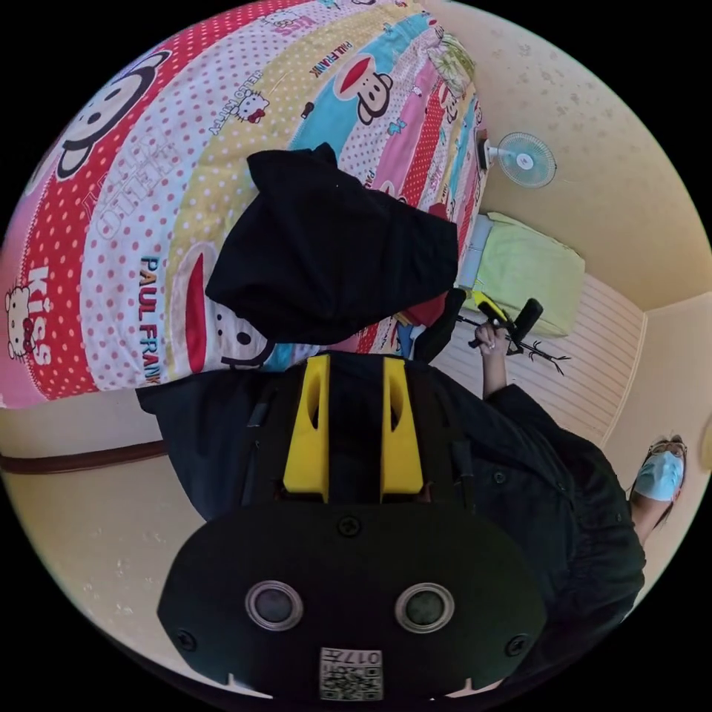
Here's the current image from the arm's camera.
Q1. What's the camera-distance offset of the spot at (512,271) beyond the spot at (176,328) (centimeters)?
A1. 129.2 centimeters

Q2. Which one is deeper in the image, the spot at (233,331) or the spot at (306,469)?
A2. the spot at (233,331)

Q3. distance from camera to the spot at (398,482) (centimeters)?
A3. 6.2 centimeters

Q4. Determine whether the spot at (224,198) is positioned at a distance of less than 8.5 centimeters from the camera.
A4. no

Q5. Where along the depth axis is the spot at (201,308), counting from the camera (centimeters)?
A5. 20.3 centimeters

